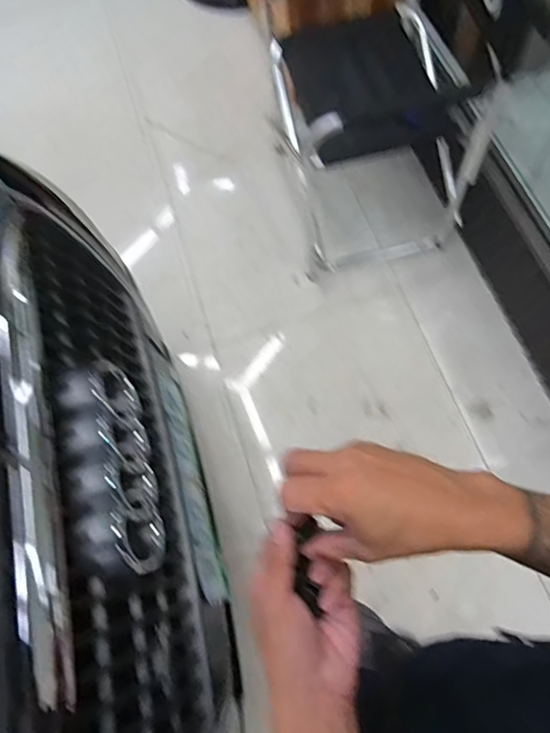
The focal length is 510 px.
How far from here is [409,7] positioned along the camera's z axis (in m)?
1.436

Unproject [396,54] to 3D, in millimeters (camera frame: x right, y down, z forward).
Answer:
(326, -834, 1351)

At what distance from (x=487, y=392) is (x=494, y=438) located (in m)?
0.150

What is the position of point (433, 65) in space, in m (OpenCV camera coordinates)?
(0.462, -0.875, 1.462)

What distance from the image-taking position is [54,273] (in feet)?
2.477

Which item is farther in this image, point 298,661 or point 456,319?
point 456,319

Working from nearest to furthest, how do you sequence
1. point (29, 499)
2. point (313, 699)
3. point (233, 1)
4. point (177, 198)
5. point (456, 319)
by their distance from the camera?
point (313, 699), point (29, 499), point (456, 319), point (177, 198), point (233, 1)

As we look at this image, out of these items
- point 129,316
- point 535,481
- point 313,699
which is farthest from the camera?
point 535,481

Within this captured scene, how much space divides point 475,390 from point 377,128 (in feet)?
2.520

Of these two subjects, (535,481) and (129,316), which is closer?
(129,316)

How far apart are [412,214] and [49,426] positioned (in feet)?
4.543

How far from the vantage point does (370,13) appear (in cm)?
148.6

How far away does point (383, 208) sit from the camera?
167.2 cm

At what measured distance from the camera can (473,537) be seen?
0.295 metres

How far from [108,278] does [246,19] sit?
5.746 ft

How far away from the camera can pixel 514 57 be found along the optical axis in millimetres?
1091

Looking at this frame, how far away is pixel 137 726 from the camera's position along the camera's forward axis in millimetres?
573

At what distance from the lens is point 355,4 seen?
147.3cm

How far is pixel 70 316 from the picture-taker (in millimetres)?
743

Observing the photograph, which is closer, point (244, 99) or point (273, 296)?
point (273, 296)

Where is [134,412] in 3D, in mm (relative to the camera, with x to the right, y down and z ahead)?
(-201, 66, 745)

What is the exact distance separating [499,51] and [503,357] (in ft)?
2.552

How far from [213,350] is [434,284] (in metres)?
0.708
